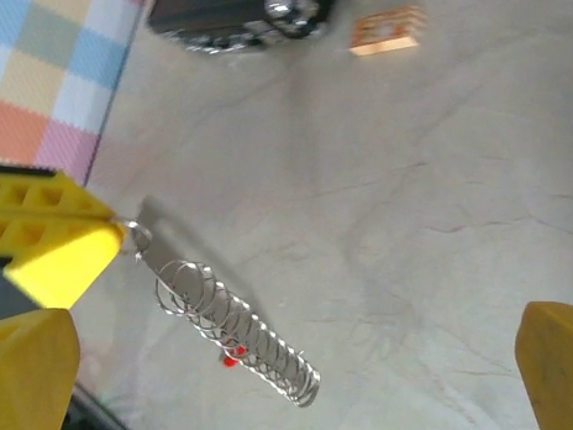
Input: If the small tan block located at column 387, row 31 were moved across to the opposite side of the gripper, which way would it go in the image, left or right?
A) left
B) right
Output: A) left
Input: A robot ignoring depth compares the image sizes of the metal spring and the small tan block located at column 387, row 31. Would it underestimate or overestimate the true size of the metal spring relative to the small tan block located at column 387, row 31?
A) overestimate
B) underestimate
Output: A) overestimate
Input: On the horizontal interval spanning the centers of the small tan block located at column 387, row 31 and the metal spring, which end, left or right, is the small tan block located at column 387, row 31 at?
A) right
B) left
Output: A) right
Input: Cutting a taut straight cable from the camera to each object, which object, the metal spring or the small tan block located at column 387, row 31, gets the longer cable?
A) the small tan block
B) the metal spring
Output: A) the small tan block
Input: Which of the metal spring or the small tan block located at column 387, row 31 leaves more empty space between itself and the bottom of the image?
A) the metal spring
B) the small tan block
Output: B) the small tan block
